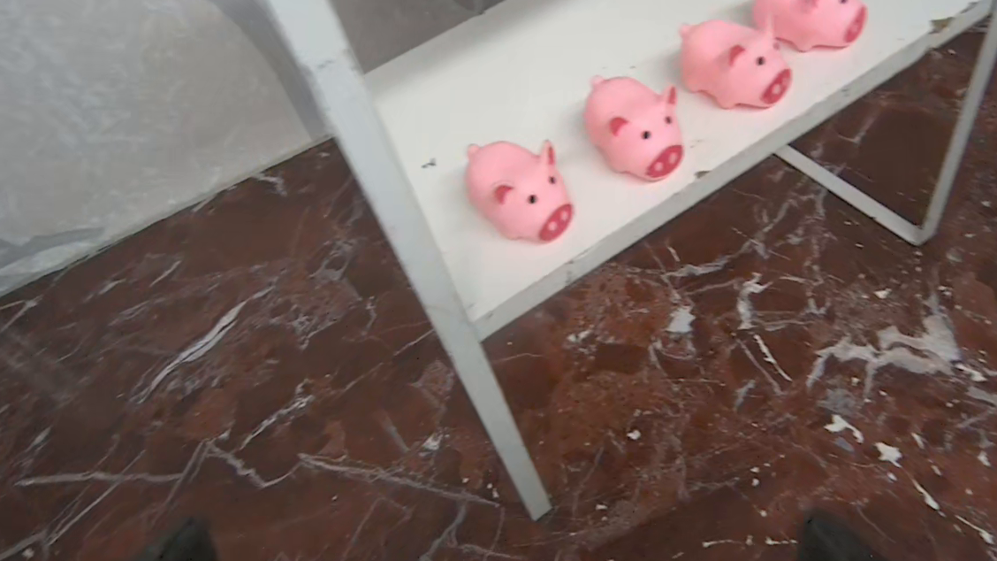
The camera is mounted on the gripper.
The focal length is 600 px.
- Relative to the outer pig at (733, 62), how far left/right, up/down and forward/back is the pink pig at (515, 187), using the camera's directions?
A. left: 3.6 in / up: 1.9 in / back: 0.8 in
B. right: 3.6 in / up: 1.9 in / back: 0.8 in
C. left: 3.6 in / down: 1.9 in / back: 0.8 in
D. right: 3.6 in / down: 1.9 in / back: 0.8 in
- C
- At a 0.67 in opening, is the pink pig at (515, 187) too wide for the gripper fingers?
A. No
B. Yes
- B
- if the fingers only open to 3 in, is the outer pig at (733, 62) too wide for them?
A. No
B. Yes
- A
